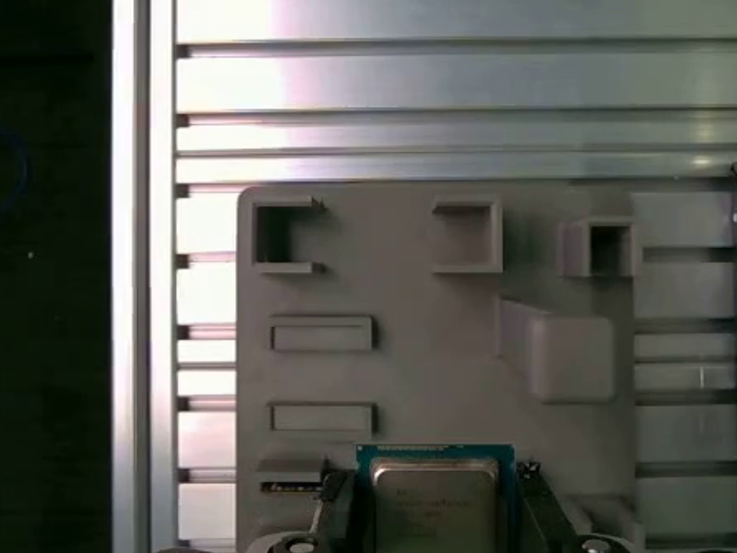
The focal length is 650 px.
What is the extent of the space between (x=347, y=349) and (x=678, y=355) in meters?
0.185

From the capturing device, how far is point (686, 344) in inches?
14.09

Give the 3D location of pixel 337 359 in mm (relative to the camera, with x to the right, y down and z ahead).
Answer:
(-17, 45, 360)

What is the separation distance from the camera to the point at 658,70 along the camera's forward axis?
1.169 ft

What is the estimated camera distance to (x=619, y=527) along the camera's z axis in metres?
0.332

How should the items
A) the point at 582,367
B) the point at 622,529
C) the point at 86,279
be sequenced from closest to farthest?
the point at 582,367
the point at 622,529
the point at 86,279

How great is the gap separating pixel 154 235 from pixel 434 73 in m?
0.183

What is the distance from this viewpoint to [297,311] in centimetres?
36.1

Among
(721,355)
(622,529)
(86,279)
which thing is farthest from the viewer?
(86,279)

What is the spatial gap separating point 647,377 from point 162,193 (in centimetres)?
29.1

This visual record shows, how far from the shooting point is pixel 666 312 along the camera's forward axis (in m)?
0.358

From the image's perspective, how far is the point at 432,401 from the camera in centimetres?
35.9

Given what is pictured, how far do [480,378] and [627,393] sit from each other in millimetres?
81

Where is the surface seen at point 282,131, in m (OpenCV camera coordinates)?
(-0.048, -0.082, 0.369)

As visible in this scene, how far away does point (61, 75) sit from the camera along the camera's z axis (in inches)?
48.90

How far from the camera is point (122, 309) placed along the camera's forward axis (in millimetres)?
373

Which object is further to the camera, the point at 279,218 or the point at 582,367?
the point at 279,218

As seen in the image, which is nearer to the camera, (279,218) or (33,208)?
(279,218)

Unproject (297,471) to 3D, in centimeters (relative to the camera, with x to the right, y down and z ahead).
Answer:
(-3.6, 10.0, 34.2)

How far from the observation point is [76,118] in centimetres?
124.2

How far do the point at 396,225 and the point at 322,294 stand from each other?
0.056 m

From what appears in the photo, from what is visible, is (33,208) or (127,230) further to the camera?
(33,208)

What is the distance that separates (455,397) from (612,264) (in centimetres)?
11.0
